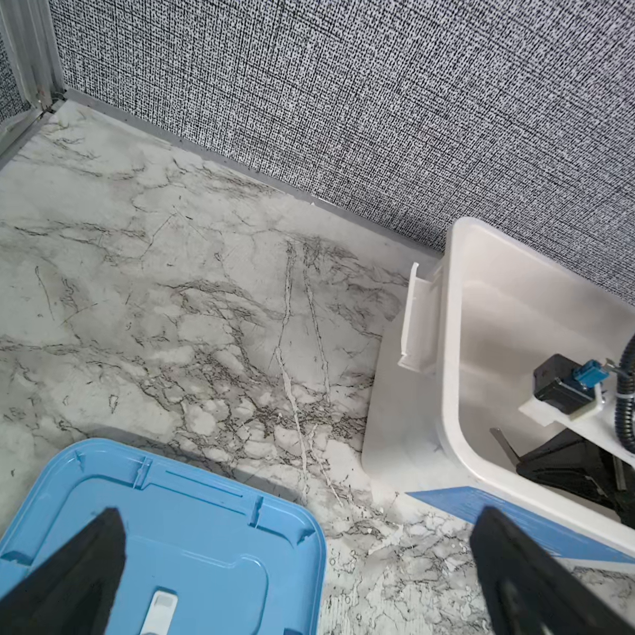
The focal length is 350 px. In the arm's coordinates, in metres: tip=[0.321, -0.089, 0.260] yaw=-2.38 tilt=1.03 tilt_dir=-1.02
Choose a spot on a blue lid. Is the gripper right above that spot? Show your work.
Blue lid: at (224, 545)
Going straight down, the gripper lands at: (195, 542)
Gap right in the image ≈ 0.025 m
Gap up in the image ≈ -0.002 m
Image right, in the arm's axes = (cos(yaw), sin(yaw)) = (cos(-2.38), sin(-2.38)) = (-0.724, -0.690)
Image up, in the arm's axes = (-sin(yaw), cos(yaw)) = (0.690, -0.724)
Move = gap right × image right + gap up × image up = 0.025 × (-0.724, -0.690) + (-0.002) × (0.690, -0.724) = (-0.019, -0.016) m
Goal = tip + move = (0.321, -0.089) + (-0.019, -0.016) = (0.302, -0.105) m
Distance to move = √((-0.019)² + (-0.016)²) = 0.025 m
Lined up (within 0.02 m)? 0.025 ≥ 0.02, so no
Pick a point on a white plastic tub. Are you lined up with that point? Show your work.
White plastic tub: at (502, 309)
Going straight down, the gripper lands at: (195, 542)
Gap right in the image ≈ 0.310 m
Gap up in the image ≈ 0.219 m
Image right, in the arm's axes = (cos(yaw), sin(yaw)) = (cos(-2.38), sin(-2.38)) = (-0.724, -0.690)
Image up, in the arm's axes = (-sin(yaw), cos(yaw)) = (0.690, -0.724)
Move = gap right × image right + gap up × image up = 0.310 × (-0.724, -0.690) + 0.219 × (0.690, -0.724) = (-0.073, -0.372) m
Goal = tip + move = (0.321, -0.089) + (-0.073, -0.372) = (0.248, -0.461) m
Distance to move = √((-0.073)² + (-0.372)²) = 0.379 m
Lined up (within 0.02 m)? 0.379 ≥ 0.02, so no
